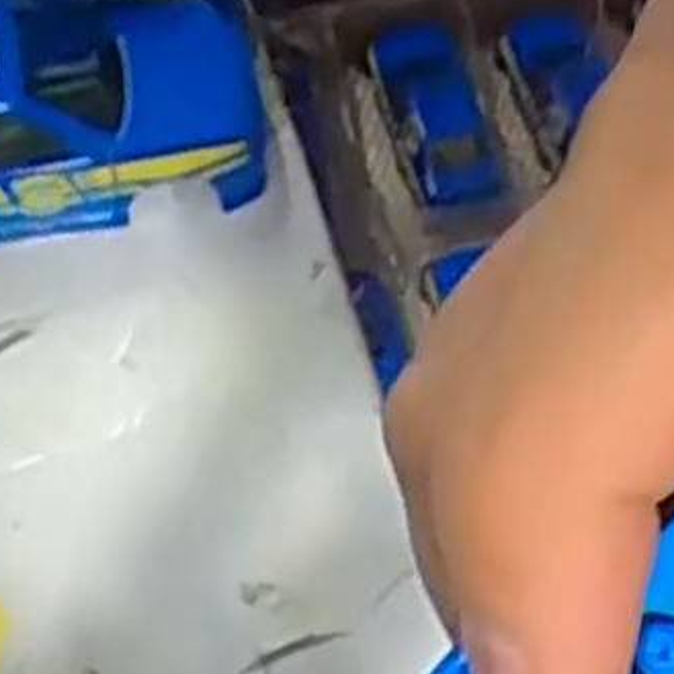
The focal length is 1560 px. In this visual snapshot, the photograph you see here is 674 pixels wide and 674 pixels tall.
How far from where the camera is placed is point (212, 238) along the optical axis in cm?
37.4

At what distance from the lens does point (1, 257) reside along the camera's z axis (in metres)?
0.371

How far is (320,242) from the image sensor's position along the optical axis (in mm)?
373

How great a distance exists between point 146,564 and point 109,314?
0.214 ft

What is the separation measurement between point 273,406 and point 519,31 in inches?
26.52

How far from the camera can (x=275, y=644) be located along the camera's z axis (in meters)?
0.321

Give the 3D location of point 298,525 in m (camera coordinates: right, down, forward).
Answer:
(-0.008, 0.040, 0.330)

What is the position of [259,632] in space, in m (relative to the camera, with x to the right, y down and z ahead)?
(-0.016, 0.061, 0.322)

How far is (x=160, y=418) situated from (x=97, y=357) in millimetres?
24

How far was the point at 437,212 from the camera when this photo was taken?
2.974ft

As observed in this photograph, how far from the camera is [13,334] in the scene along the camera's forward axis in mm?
363

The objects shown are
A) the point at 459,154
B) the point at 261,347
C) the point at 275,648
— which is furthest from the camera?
the point at 459,154

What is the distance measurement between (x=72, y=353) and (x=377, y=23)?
647 mm

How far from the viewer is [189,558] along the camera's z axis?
0.328 metres

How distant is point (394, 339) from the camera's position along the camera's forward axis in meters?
0.839

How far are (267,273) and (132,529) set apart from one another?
73 millimetres

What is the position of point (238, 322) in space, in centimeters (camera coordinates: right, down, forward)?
(-2.3, -0.3, 35.9)

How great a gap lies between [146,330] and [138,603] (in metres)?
0.067

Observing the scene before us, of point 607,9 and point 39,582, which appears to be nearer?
point 39,582

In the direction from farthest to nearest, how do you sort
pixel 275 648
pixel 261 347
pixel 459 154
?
pixel 459 154, pixel 261 347, pixel 275 648

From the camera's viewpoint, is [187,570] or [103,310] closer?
[187,570]

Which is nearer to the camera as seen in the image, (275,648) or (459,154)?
(275,648)

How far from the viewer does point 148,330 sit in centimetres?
36.0
